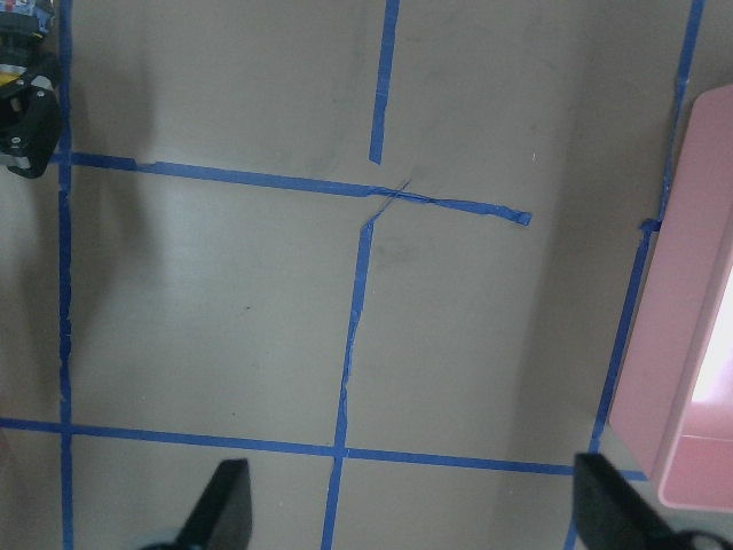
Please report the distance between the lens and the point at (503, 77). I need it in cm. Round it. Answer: 42 centimeters.
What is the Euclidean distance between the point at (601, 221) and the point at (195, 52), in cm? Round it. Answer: 36 centimeters.
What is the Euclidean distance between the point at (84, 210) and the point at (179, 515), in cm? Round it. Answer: 29 centimeters.
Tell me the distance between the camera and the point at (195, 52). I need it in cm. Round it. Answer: 41 centimeters.
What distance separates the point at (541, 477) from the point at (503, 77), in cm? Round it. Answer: 36 centimeters.
